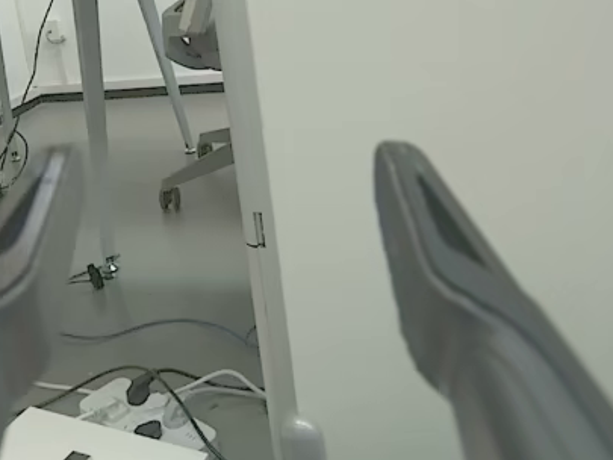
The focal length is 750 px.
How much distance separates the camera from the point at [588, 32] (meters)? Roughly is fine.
0.52 m.

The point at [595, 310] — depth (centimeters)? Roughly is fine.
61 cm.

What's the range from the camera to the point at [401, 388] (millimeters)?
692 mm.

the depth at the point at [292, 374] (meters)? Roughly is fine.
0.72 m.

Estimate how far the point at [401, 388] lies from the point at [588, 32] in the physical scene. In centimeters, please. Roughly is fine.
34 cm.

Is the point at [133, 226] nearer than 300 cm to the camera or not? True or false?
True.

